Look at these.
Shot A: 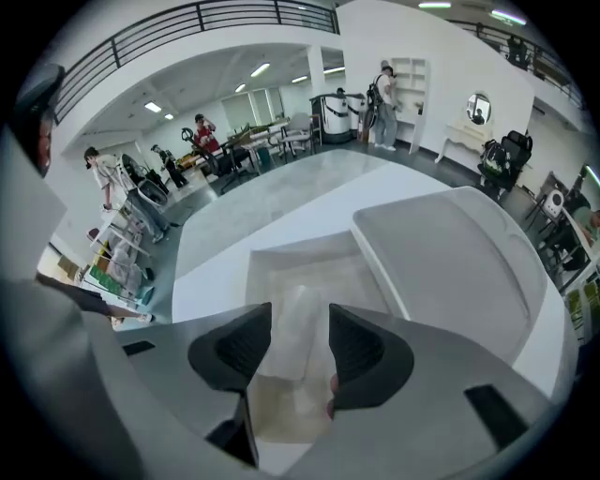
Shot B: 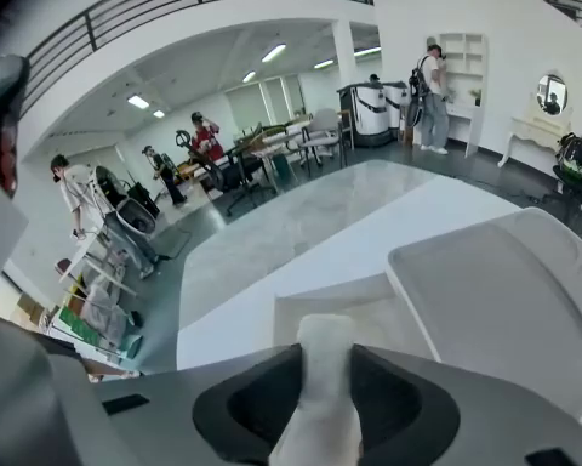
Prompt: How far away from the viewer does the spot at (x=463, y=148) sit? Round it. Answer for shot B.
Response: 7 feet.

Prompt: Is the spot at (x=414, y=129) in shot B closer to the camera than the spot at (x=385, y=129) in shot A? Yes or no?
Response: No.

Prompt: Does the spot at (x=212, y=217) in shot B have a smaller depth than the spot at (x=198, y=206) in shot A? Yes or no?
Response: No.

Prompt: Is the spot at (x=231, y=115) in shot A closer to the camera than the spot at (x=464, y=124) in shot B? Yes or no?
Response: No.

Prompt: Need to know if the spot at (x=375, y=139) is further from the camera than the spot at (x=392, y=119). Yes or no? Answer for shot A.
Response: Yes.

